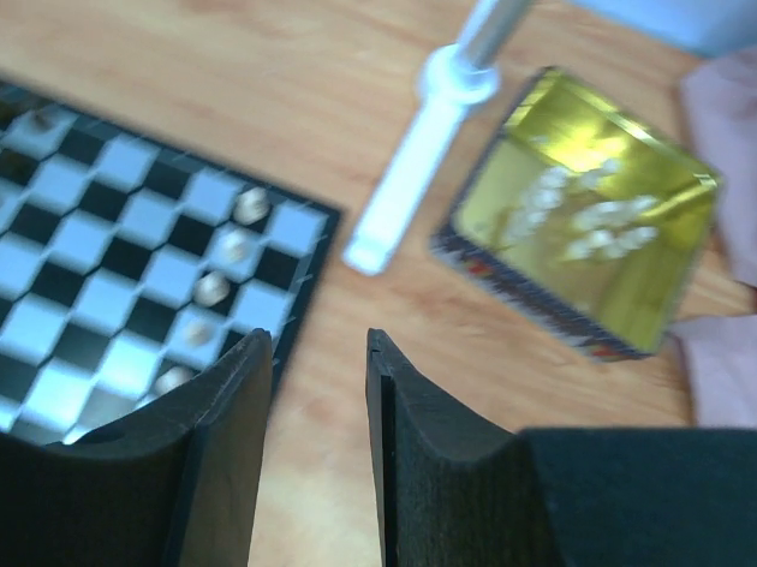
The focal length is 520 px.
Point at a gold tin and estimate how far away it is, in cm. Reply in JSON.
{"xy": [603, 297], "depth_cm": 40.1}
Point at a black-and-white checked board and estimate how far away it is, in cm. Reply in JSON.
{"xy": [30, 353], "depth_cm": 31.8}
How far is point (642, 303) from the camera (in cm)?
38.5
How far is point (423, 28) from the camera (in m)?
0.455
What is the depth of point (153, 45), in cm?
40.7
